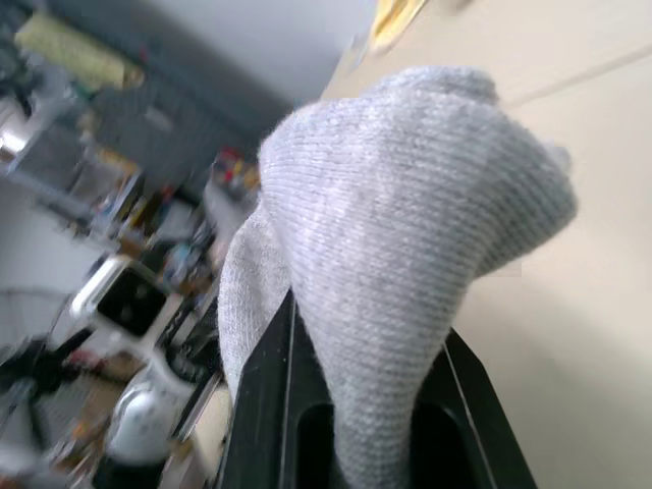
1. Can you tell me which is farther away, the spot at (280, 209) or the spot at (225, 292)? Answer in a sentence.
The farther one is the spot at (225, 292).
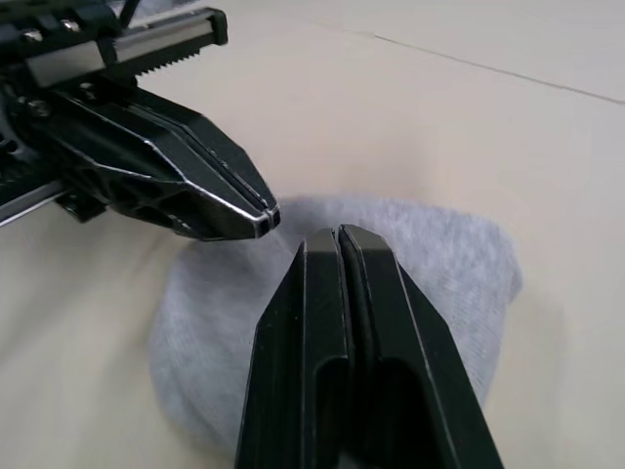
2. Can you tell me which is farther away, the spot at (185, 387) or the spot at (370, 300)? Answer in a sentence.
The farther one is the spot at (185, 387).
